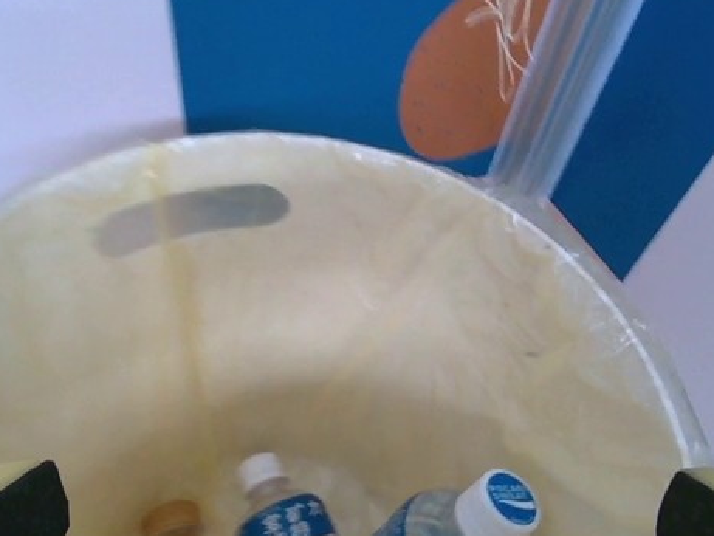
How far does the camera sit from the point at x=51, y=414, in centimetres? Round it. I'd say 28 centimetres.
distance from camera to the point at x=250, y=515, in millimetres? It's roughly 401 millimetres from the lens.
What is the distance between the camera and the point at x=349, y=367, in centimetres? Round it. It's roughly 37 centimetres from the lens.
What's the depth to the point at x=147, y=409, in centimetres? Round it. Approximately 34 centimetres.
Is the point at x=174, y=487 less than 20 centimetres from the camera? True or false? false
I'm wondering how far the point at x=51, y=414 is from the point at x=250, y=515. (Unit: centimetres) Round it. 17 centimetres
